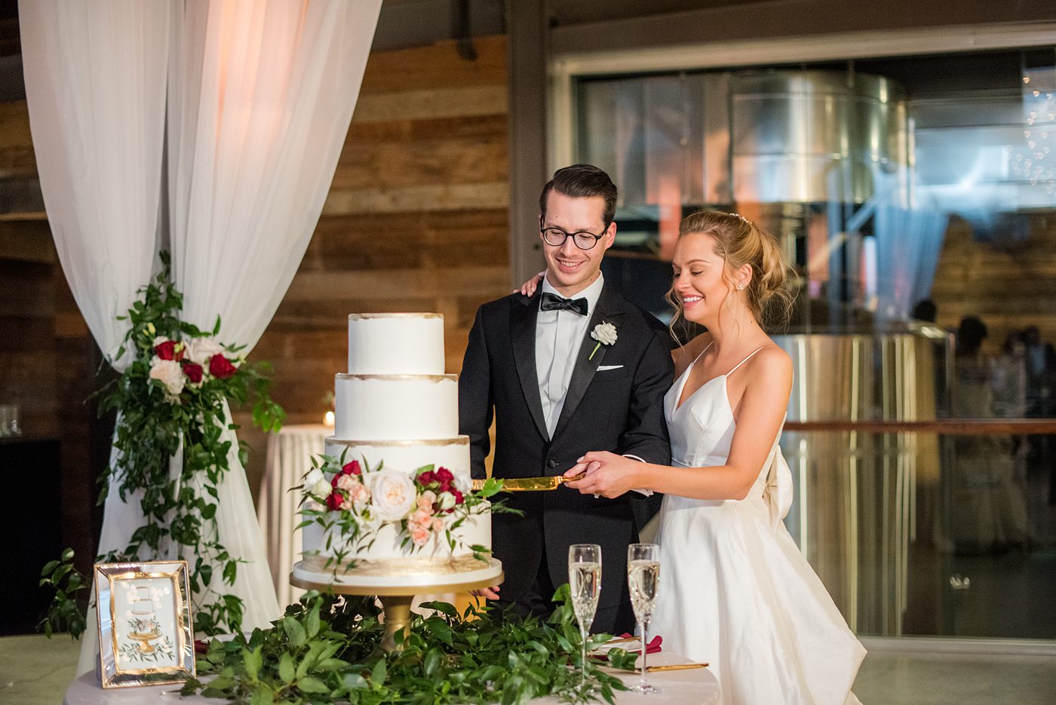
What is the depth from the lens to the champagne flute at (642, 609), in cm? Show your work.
Edges: (642, 543), (642, 693)
Real span across the view ≈ 26.0 cm
Apparent span = 693 - 543 = 150 px
Focal length ≈ 1120 px
Depth = focal length * real span / apparent span = 1120 * 26.0 / 150 = 194.1 cm
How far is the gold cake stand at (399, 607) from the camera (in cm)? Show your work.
Edges: (290, 580), (503, 582)
Real span across the view ≈ 37.6 cm
Apparent span = sqrt((503 - 290)^2 + (582 - 580)^2) = 213 px
Depth = focal length * real span / apparent span = 1120 * 37.6 / 213 = 197.7 cm
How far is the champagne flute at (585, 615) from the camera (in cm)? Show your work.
Edges: (584, 544), (584, 681)
Real span across the view ≈ 23.5 cm
Apparent span = 681 - 544 = 137 px
Depth = focal length * real span / apparent span = 1120 * 23.5 / 137 = 192.1 cm
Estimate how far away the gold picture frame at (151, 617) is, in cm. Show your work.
Edges: (144, 561), (144, 685)
Real span across the view ≈ 22.6 cm
Apparent span = 685 - 561 = 124 px
Depth = focal length * real span / apparent span = 1120 * 22.6 / 124 = 204.1 cm
